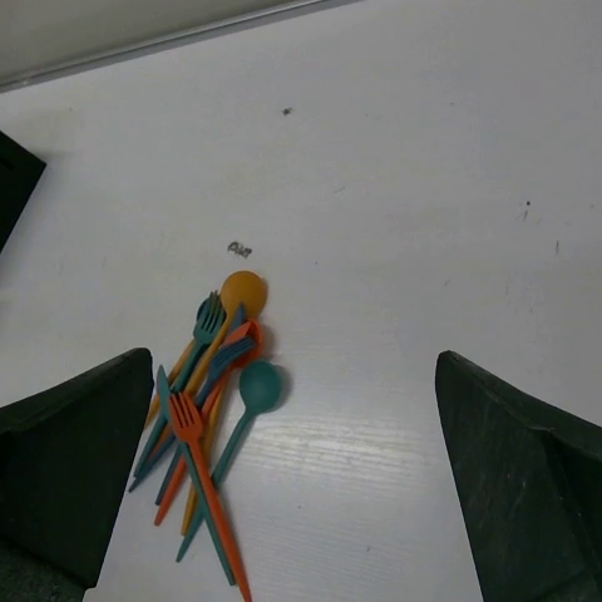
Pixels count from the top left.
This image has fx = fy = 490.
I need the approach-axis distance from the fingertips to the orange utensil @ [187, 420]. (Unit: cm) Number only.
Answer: 10.7
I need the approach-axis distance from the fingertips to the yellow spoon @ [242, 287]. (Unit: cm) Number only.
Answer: 21.1
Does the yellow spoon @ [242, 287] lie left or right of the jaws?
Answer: left
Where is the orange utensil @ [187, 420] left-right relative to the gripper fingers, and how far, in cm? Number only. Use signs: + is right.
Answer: -10.0
